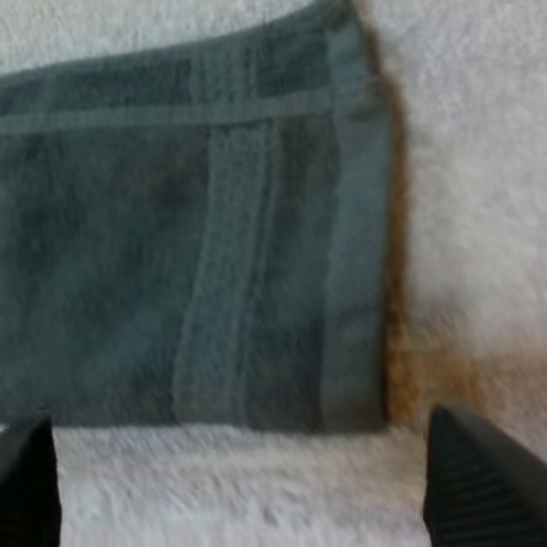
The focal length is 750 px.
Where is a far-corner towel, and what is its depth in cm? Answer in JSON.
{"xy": [139, 239], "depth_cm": 28.8}
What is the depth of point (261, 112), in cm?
27.2
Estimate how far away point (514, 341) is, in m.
0.22
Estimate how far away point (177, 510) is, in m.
0.27
